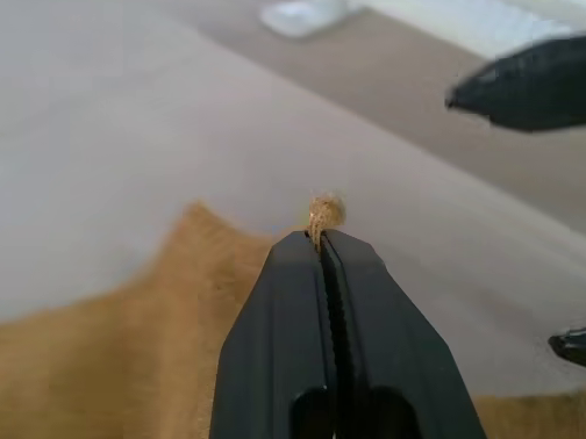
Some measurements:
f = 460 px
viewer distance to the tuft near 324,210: 0.107m
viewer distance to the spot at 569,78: 0.144m
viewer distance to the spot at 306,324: 0.065m
